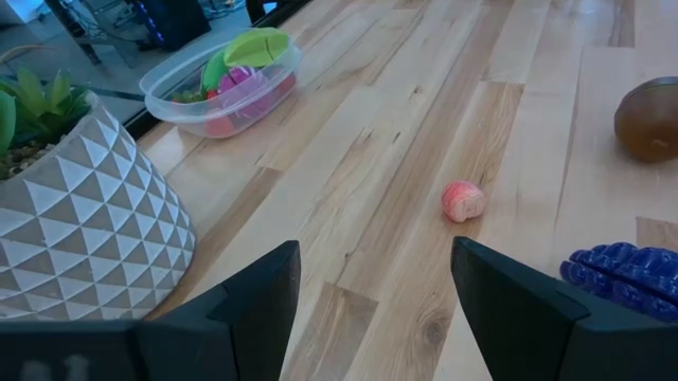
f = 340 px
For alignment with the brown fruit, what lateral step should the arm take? right 7.5 inches
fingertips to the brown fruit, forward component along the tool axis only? 5.2 inches
